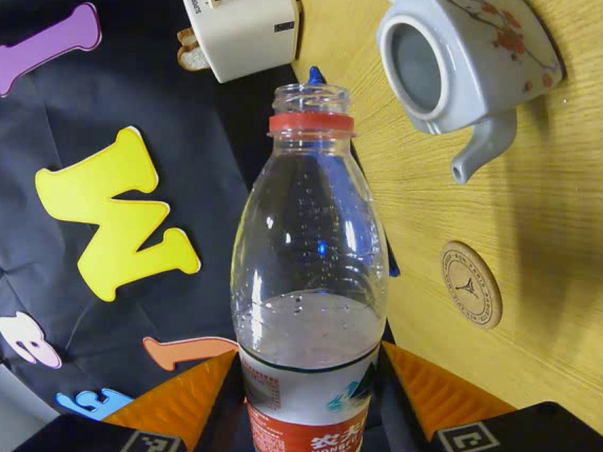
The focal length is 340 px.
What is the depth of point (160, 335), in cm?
67.8
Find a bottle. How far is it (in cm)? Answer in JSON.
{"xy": [310, 260], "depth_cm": 10.1}
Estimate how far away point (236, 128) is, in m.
0.60
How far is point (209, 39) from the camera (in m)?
0.37
